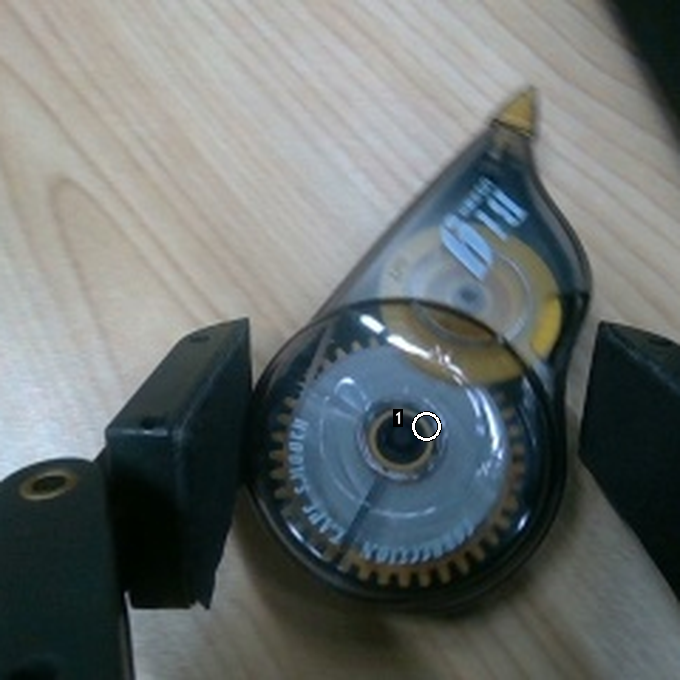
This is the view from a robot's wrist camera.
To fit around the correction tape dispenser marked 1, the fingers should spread 1.6 inches.
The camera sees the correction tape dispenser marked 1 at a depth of 3.2 inches.
